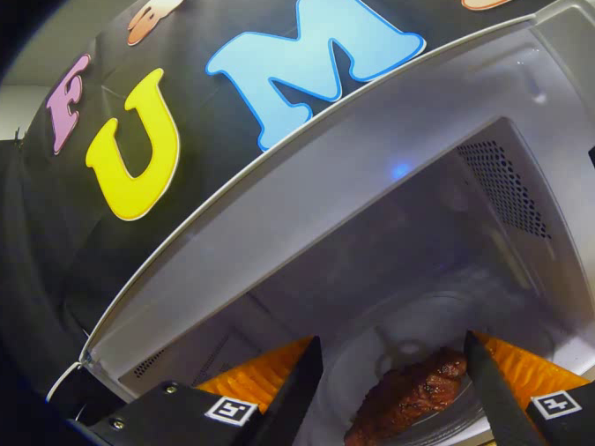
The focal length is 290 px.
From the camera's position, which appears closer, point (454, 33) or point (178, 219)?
point (454, 33)

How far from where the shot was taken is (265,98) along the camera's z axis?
17.80 inches

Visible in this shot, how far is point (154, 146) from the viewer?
0.519 m

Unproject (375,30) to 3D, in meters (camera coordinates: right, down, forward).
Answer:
(0.098, -0.377, 0.375)

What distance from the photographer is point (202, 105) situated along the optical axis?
0.486 metres

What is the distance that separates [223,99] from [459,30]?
43.2 cm

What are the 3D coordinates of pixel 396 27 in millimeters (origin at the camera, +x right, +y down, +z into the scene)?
(130, -383, 362)

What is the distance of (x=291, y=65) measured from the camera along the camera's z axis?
431 mm

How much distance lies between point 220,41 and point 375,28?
1.018ft

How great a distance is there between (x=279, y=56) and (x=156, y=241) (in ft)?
1.463

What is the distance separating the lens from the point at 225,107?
474 mm

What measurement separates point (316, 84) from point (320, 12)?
0.185 meters

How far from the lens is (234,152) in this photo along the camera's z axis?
0.477 meters

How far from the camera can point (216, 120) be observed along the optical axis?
48.1 centimetres

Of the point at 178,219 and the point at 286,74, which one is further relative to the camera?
the point at 178,219

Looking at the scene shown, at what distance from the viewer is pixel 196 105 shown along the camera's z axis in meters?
0.490
